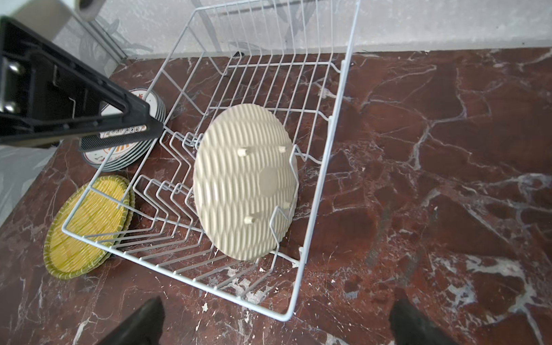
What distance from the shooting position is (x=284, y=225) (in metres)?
0.319

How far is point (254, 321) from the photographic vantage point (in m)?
0.299

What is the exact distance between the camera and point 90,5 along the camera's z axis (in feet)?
0.656

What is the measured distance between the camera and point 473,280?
25.8 centimetres

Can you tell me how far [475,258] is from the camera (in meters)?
0.266

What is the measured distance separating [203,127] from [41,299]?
420 millimetres

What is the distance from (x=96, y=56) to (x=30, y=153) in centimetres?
32.3

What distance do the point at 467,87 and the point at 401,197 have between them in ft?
0.680

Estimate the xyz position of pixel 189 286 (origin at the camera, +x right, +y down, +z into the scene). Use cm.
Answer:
(-13.1, 16.2, 34.3)

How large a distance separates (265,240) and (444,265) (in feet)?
0.707

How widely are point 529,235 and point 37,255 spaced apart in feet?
2.663

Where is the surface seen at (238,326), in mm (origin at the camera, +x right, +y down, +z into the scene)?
(-50, 192, 302)

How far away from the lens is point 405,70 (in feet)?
1.348

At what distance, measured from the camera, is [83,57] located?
69.1 centimetres

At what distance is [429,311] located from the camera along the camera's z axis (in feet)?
0.839

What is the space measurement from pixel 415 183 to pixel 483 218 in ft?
0.270

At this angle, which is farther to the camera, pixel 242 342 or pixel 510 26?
pixel 510 26

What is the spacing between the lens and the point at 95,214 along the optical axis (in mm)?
441

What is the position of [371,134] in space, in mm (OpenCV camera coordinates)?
(155, -57, 374)

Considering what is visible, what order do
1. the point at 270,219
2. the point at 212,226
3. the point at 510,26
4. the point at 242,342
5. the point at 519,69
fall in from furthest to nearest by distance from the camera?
the point at 510,26 → the point at 519,69 → the point at 242,342 → the point at 270,219 → the point at 212,226

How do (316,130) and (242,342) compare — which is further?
(316,130)

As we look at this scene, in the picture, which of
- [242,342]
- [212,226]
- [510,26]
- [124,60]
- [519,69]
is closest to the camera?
[212,226]

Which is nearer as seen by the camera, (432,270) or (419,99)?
(432,270)
